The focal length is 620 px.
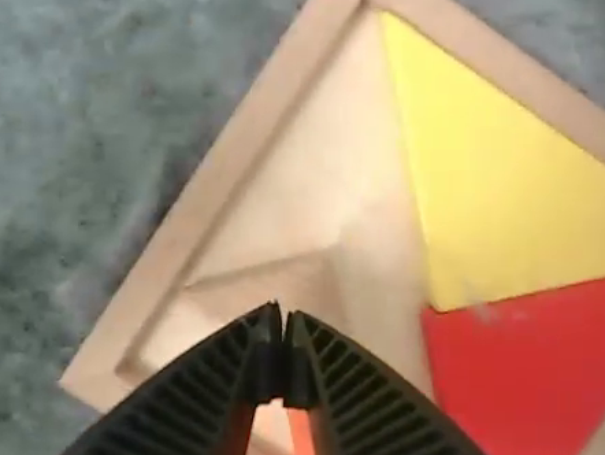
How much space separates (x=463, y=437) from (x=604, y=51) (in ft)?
0.33

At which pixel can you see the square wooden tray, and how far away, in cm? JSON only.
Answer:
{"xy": [237, 134], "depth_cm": 14.1}

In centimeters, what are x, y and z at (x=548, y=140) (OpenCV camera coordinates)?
(5.6, -2.0, 14.0)

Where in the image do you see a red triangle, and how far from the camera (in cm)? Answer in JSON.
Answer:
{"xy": [535, 377], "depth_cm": 14.5}

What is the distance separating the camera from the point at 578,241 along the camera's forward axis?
142 mm

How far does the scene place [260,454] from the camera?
149mm

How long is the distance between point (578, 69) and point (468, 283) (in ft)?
0.19

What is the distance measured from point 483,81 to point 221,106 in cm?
6.0

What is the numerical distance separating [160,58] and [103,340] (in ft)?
0.22

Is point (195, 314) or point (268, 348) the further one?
point (195, 314)

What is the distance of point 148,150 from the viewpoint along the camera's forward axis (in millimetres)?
147

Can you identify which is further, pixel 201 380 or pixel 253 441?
pixel 253 441

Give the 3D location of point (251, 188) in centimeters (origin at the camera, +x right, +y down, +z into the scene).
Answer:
(-1.2, -0.9, 14.6)

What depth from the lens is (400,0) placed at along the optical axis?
0.450ft

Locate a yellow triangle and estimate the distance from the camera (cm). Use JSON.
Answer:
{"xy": [522, 200], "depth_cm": 14.1}

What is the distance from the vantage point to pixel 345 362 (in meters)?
0.11

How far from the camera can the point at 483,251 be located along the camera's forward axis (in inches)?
5.59

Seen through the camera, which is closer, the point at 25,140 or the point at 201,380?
the point at 201,380

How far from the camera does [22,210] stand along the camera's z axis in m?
0.15

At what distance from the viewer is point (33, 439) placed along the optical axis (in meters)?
0.15
